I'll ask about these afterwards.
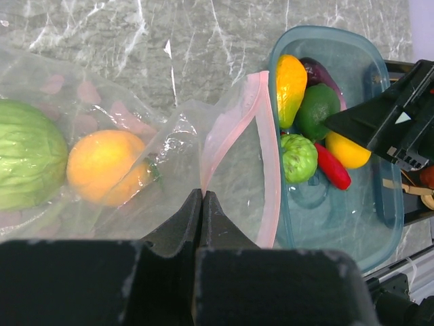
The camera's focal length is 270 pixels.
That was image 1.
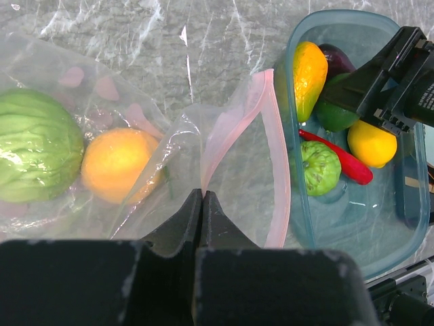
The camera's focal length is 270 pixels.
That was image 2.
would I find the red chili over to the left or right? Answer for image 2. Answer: right
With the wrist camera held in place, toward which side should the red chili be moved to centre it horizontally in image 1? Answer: left
